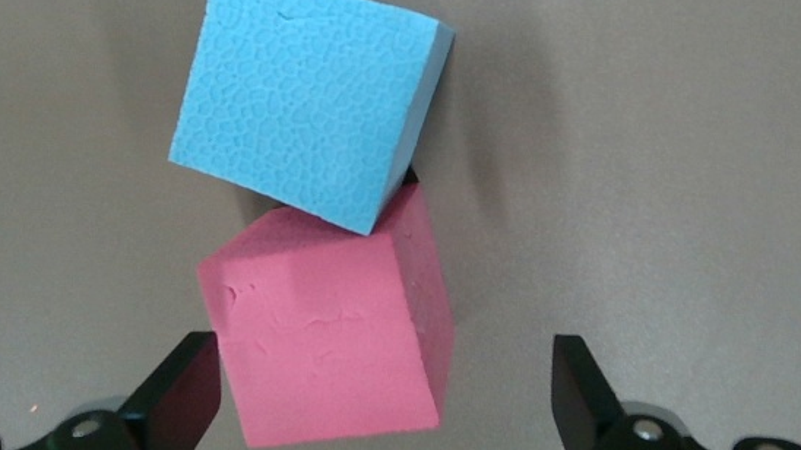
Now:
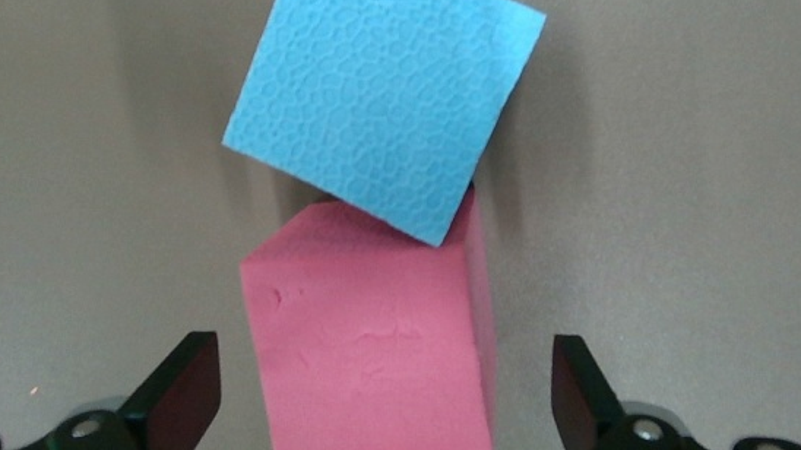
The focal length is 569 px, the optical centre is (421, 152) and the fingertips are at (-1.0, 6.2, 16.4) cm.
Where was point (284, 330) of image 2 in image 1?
[241, 323]
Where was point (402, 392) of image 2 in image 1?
[352, 370]
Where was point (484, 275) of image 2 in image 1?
[429, 257]
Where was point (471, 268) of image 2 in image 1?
[407, 252]
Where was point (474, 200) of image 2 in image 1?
[416, 189]
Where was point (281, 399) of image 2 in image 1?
[245, 386]
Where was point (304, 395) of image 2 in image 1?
[265, 381]
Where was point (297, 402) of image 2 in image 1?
[260, 388]
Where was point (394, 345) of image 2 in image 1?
[340, 328]
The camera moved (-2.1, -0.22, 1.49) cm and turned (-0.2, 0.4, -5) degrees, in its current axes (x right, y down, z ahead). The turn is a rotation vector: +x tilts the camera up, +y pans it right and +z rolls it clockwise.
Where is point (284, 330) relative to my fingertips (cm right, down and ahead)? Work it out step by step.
In image 1: (241, 323)
Lens distortion: small
Without the rotation = (241, 323) rotated by (0.2, -0.4, 5) degrees = (223, 305)
Disparity in x = 223 - 284 = -61 px
Pixels from centre = 223 - 421 = -198 px
Depth = (focal length · move right - pixels from centre · move ahead) / disparity = (569 · (-2.1) - (-198) · 1.49) / (-61) = (-1194.9 - (-295.02)) / (-61) = -899.88 / (-61) = 14.8 cm
Right of the camera = (x - centre x) · depth / focal length = (284 - 421) · 14.8 / 569 = -3.6 cm
Down from the camera = (y - centre y) · depth / focal length = (330 - 152) · 14.8 / 569 = 4.6 cm
Offset = (right, down, depth) - fingertips = (-3.6, 4.6, 14.8) - (-1.0, 6.2, 16.4) = (-2.6, -1.6, -1.6) cm
Between the fingers? maybe
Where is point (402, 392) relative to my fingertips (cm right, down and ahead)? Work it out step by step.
In image 1: (352, 370)
Lens distortion: small
Without the rotation = (352, 370) rotated by (0.2, -0.4, 5) degrees = (329, 361)
Disparity in x = 329 - 402 = -73 px
Pixels from centre = 329 - 421 = -92 px
Depth = (focal length · move right - pixels from centre · move ahead) / disparity = (569 · (-2.1) - (-92) · 1.49) / (-73) = (-1194.9 - (-137.08)) / (-73) = -1057.82 / (-73) = 14.5 cm
Right of the camera = (x - centre x) · depth / focal length = (402 - 421) · 14.5 / 569 = -0.5 cm
Down from the camera = (y - centre y) · depth / focal length = (392 - 152) · 14.5 / 569 = 6.1 cm
Offset = (right, down, depth) - fingertips = (-0.5, 6.1, 14.5) - (-1.0, 6.2, 16.4) = (0.5, -0.1, -1.9) cm
Between the fingers? yes
